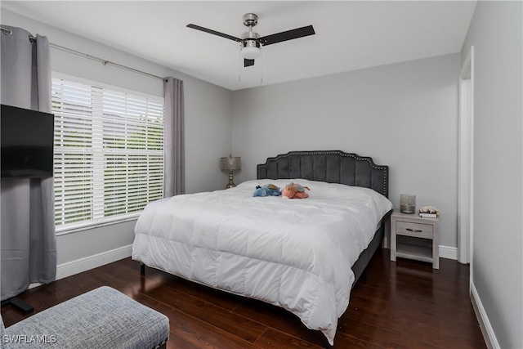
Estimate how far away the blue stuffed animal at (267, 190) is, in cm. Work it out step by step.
Endpoints: (253, 192), (281, 191)
Physical span ≈ 34.8 cm
Apparent span = √((281 − 253)² + (192 − 191)²) = 28 px
Focal length ≈ 270 px
Depth = focal length × physical span ÷ apparent span = 270 × 34.8 ÷ 28 = 335.6 cm
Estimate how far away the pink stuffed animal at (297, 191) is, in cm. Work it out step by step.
Endpoints: (281, 191), (309, 190)
Physical span ≈ 32.9 cm
Apparent span = √((309 − 281)² + (191 − 190)²) = 28 px
Depth = focal length × physical span ÷ apparent span = 270 × 32.9 ÷ 28 = 317.2 cm
